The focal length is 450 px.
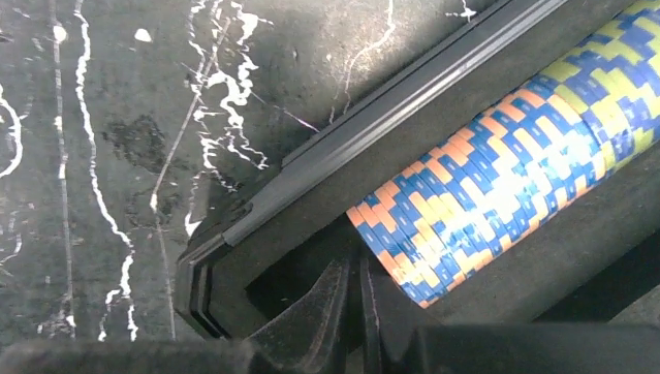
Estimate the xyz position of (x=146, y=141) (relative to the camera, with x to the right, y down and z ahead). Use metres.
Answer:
(-0.068, -0.017, 0.173)

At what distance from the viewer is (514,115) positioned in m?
0.12

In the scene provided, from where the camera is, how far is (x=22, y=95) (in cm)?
16.5

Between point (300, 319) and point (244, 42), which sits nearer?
point (300, 319)

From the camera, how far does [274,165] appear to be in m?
0.17

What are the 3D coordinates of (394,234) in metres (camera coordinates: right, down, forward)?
(0.018, 0.013, 0.122)

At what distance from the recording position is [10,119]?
0.17 meters

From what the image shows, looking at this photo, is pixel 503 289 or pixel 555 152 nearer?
pixel 555 152

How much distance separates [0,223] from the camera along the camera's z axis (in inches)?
6.93

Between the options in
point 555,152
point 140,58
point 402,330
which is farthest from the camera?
point 140,58

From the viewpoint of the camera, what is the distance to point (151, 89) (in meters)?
0.17

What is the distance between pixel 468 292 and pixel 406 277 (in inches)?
2.16

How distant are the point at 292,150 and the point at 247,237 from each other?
0.06 m

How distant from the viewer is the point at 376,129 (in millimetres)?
127

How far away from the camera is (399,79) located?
0.16 metres

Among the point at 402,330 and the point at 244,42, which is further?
the point at 244,42

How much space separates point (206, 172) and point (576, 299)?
15.4 centimetres

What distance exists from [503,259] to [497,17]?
8.4cm

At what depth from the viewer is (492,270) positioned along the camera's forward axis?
0.532 ft

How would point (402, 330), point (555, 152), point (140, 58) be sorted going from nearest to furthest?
point (402, 330) → point (555, 152) → point (140, 58)

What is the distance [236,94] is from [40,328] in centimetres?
12.6

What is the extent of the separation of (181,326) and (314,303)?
11.6cm

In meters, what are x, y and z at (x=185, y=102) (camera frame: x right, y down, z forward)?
(-0.053, -0.031, 0.171)
